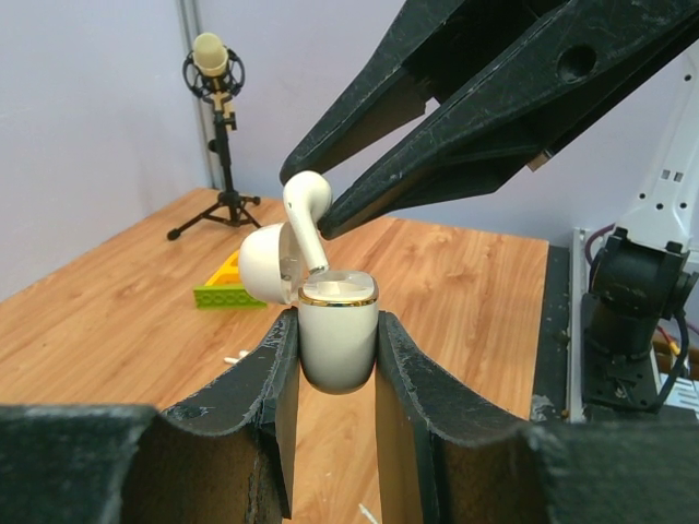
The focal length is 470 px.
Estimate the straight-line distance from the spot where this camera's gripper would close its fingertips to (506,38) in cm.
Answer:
10.5

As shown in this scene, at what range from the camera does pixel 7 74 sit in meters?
0.613

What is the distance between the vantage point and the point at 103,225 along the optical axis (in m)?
0.801

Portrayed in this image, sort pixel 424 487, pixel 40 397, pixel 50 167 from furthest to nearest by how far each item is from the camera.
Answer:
1. pixel 50 167
2. pixel 40 397
3. pixel 424 487

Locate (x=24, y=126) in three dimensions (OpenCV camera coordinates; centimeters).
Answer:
(-45.2, -18.9, 64.7)

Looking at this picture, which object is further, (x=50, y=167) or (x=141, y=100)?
(x=141, y=100)

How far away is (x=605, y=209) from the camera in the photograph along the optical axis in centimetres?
77.9

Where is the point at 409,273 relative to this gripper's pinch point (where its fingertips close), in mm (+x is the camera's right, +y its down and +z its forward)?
(91, -2, 553)

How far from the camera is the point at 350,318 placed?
12.1 cm

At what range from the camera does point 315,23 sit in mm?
806

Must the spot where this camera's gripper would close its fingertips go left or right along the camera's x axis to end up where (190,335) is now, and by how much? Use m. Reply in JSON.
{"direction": "left", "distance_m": 0.197}

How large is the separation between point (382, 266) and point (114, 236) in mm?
478

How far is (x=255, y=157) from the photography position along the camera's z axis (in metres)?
0.983

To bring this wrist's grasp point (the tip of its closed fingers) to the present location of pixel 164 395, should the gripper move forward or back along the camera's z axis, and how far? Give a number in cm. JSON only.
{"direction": "forward", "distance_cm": 35.3}

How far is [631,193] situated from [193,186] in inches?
32.35

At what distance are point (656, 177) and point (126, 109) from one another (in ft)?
2.568

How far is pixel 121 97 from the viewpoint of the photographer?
2.584 feet

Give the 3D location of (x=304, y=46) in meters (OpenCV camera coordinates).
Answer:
(-0.080, -0.381, 0.833)

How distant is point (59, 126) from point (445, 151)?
0.748 meters

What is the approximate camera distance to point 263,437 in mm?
70

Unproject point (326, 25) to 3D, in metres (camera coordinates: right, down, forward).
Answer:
(-0.040, -0.402, 0.801)

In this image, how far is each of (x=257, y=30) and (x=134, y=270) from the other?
480mm

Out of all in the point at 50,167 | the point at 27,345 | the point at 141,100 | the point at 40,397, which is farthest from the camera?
the point at 141,100

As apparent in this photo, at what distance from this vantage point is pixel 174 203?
0.943m

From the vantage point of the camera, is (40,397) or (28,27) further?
(28,27)

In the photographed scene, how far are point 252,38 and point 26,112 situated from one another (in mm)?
401
